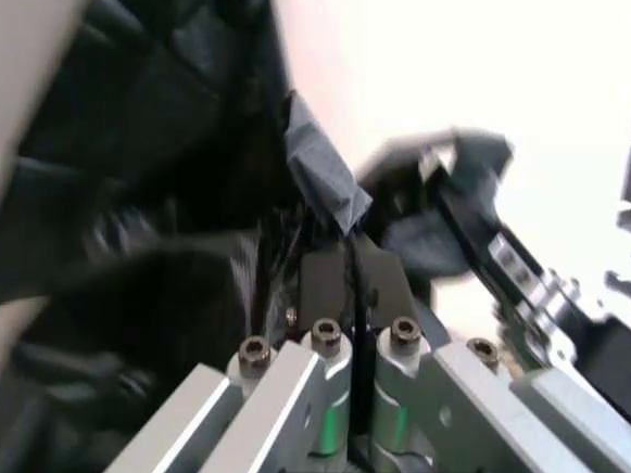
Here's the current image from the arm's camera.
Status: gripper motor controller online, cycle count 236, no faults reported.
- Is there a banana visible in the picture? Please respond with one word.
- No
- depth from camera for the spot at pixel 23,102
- The z-distance from the camera to the spot at pixel 23,102 is 31.9 cm.
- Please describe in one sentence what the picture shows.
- A robotic gripper with grey fingers is positioned near crumpled, shiny black material, with another mechanical arm blurred in the background against a bright surface.
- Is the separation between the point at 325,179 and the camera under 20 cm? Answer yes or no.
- yes
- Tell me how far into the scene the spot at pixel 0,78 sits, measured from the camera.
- The image puts the spot at pixel 0,78 at a depth of 30.3 cm.
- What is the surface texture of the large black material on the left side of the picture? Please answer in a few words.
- Wrinkled and slightly shiny
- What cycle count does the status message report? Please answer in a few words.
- 236 cycles
